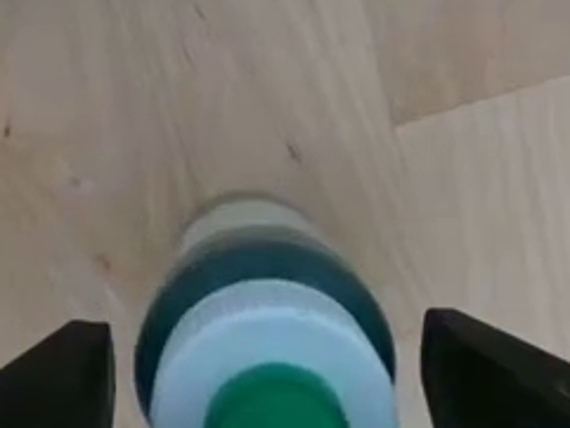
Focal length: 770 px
### Compared to the point at <41, 403>, how much farther from the lens is the point at <363, 135>?
Approx. 105 millimetres.

### From the camera, how far is the green-capped bottle seen at <270, 398>?
Approx. 72 millimetres.

### So how far is the point at <41, 403> from the green-capped bottle seen at <270, 398>?
Approx. 22 millimetres.

### What is the direct line distance between the point at <483, 55> and the point at <542, 24>?
Approx. 15 millimetres.

